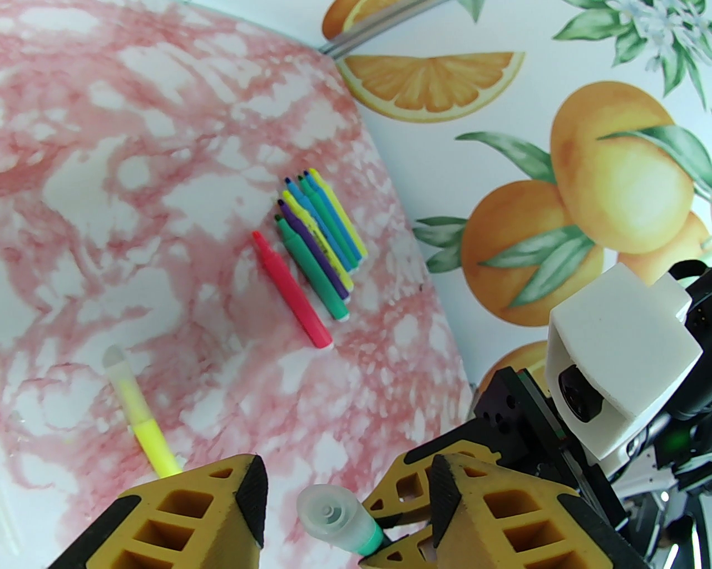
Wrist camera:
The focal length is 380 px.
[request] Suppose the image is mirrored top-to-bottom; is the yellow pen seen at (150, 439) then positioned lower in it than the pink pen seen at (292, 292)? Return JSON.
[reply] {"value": "no"}
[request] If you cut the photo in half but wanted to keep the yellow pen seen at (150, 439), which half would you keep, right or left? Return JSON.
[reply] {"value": "left"}
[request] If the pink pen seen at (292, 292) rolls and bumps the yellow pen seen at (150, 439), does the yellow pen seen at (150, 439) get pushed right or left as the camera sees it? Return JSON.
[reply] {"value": "left"}
